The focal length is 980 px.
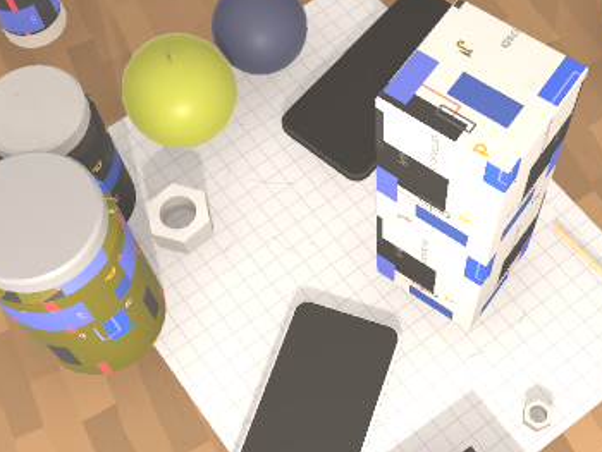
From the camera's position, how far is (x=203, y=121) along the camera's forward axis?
2.114ft

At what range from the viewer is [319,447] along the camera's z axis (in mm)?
585

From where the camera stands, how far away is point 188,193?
2.140 feet

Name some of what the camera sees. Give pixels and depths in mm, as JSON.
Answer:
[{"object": "phone", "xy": [310, 430], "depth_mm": 590}, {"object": "nut", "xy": [174, 203], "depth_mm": 660}]

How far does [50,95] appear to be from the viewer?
56.8 centimetres

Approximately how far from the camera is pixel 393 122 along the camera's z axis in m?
0.460

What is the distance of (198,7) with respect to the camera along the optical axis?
0.743m
